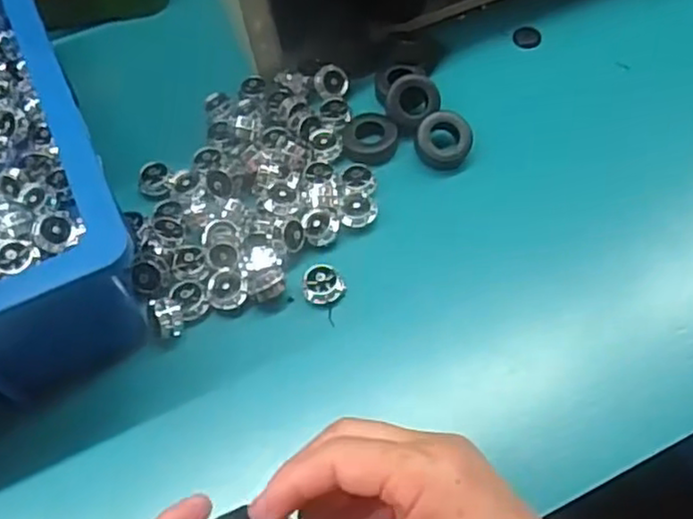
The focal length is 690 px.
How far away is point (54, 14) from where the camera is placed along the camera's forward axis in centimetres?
56.4

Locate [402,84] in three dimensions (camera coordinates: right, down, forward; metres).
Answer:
(0.040, -0.127, 0.496)

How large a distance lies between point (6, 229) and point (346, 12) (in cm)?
29.3

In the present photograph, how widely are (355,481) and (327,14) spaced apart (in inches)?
14.98

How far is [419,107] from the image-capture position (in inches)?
19.50

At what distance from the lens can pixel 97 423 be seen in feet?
1.364

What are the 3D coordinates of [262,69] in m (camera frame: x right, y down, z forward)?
(-0.065, -0.146, 0.526)

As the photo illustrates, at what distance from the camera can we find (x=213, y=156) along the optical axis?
48.6cm

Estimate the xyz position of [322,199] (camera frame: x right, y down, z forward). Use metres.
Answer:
(-0.016, -0.040, 0.455)

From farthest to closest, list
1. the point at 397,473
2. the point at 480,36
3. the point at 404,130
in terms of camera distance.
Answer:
the point at 480,36
the point at 404,130
the point at 397,473

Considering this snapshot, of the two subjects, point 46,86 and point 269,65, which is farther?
point 269,65

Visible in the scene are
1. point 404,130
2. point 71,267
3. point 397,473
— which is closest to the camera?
point 397,473

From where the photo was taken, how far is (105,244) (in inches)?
12.94

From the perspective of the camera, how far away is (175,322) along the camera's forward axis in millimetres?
412

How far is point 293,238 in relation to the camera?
1.416 ft

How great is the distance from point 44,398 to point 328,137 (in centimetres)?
25.0

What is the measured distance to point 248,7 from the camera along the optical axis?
0.512 metres

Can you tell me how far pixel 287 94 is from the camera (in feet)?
1.667

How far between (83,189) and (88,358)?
108mm

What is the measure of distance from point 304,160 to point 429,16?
181 mm

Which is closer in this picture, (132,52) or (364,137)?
(364,137)

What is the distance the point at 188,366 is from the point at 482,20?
0.372m
